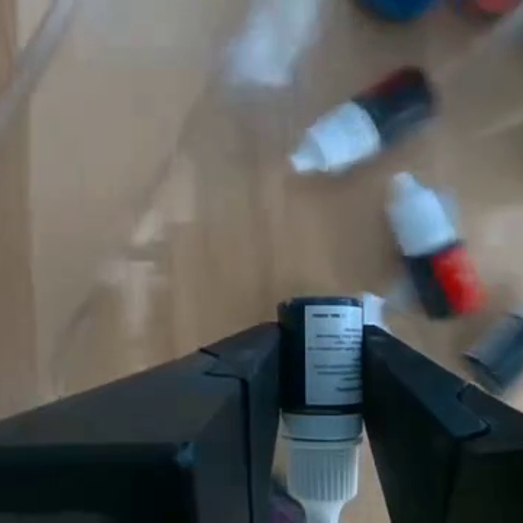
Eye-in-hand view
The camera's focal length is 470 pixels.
fingertip distance (the dropper bottle at (365,118)) (cm): 7.9
